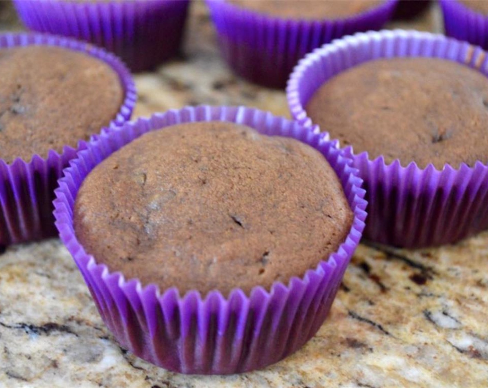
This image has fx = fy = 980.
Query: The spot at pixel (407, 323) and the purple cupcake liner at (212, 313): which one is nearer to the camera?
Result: That would be the purple cupcake liner at (212, 313).
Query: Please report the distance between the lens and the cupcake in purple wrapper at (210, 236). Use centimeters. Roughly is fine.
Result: Roughly 22 centimeters.
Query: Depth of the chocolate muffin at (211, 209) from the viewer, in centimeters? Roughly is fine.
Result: Its depth is about 22 centimeters.
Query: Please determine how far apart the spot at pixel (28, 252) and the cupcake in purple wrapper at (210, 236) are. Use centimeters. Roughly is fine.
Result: Somewhere around 6 centimeters.
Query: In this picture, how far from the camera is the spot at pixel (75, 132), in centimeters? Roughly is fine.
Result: Close to 26 centimeters.
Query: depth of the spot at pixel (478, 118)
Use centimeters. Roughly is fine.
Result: 26 centimeters or so.
